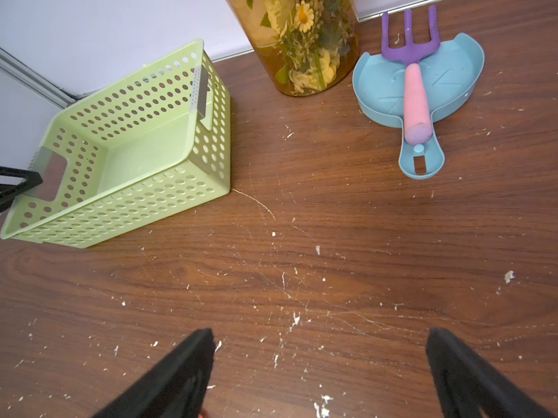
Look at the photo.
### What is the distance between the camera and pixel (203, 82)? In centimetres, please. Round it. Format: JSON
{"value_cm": 32}

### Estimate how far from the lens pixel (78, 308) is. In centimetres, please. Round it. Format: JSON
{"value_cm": 37}

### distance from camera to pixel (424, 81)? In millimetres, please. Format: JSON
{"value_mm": 262}

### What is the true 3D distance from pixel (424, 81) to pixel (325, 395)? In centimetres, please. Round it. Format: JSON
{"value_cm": 33}

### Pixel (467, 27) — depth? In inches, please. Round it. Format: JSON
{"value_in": 11}

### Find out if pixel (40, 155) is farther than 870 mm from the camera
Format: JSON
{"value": false}

